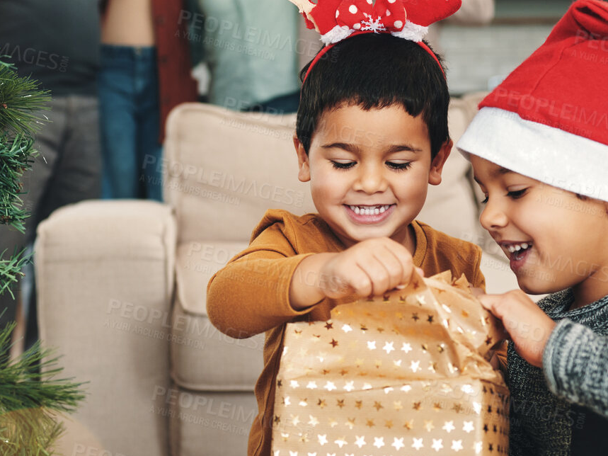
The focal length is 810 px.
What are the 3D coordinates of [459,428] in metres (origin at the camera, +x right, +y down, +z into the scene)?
(0.13, 0.17, 0.72)

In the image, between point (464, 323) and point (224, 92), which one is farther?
point (224, 92)

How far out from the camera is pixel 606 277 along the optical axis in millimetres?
928

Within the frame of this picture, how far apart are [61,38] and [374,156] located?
5.60ft

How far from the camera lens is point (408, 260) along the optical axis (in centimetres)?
76

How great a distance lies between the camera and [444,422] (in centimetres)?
72

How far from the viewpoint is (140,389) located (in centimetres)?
157

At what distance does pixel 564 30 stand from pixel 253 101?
166 centimetres

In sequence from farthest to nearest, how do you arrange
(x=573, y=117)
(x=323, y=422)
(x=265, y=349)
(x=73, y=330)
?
(x=73, y=330) → (x=265, y=349) → (x=573, y=117) → (x=323, y=422)

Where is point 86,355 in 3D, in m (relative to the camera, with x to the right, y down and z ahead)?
(-0.42, 0.25, 1.55)

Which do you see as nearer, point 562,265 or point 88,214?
point 562,265

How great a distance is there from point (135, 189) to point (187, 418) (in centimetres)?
120

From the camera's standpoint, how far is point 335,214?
0.96m

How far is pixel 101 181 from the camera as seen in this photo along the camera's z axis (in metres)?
2.53

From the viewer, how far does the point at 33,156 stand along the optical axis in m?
0.85

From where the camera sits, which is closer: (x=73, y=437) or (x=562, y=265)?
(x=562, y=265)

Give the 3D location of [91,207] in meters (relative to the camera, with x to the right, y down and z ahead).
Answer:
(-0.45, -0.04, 1.70)

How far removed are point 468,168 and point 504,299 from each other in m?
1.40

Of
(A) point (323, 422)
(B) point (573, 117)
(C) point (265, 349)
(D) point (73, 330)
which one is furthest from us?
(D) point (73, 330)

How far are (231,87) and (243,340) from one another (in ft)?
3.93

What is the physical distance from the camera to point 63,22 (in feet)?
7.76

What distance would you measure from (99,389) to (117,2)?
4.84ft

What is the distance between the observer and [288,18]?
2.56 metres
